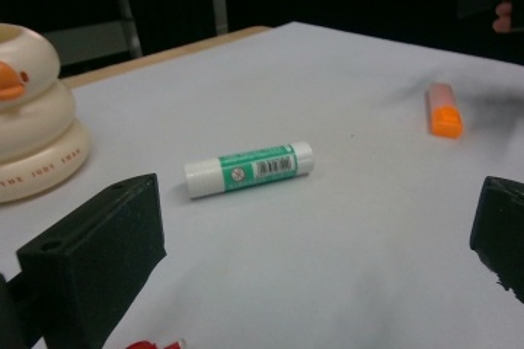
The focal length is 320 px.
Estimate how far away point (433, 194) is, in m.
0.243
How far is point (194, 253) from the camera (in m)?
0.192
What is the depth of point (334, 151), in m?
0.286
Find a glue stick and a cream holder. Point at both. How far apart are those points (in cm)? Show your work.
Glue stick: at (248, 169), depth: about 22.8 cm
Cream holder: at (22, 115), depth: about 19.8 cm
Difference across the image: about 14.3 cm
Depth difference = 22.8 - 19.8 = 3.0 cm
Distance = sqrt(difference across the image^2 + depth difference^2) = sqrt(14.3^2 + 3.0^2) = 14.6 cm
